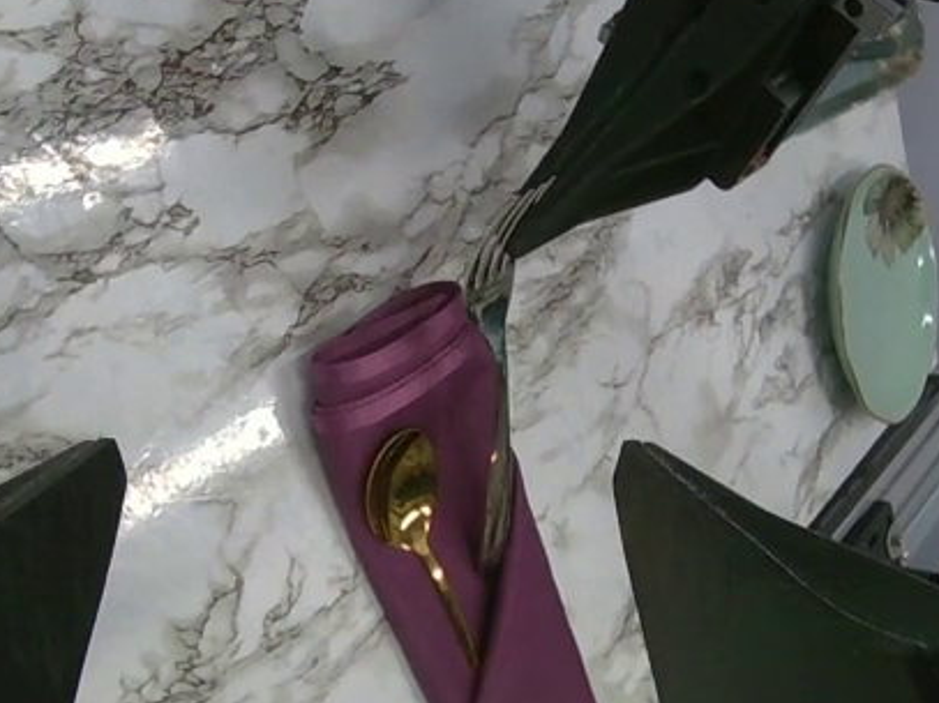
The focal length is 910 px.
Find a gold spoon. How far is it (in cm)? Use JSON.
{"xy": [404, 469], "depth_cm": 34.8}
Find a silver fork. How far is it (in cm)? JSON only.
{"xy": [492, 268], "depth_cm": 31.9}
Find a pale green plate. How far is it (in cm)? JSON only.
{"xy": [882, 273], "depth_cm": 71.4}
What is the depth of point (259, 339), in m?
0.34
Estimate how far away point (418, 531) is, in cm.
37.0
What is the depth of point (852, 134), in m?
0.70
